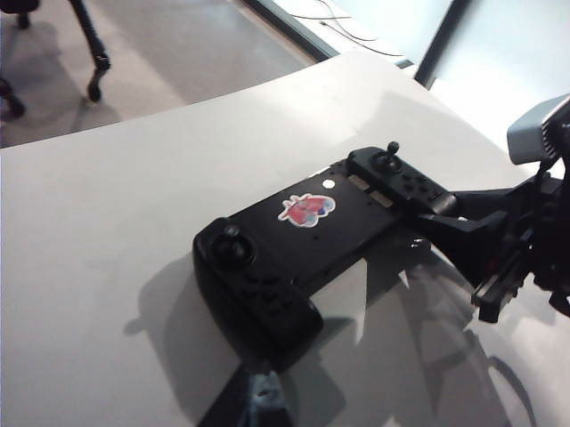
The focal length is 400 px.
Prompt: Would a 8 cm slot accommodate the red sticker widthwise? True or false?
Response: True.

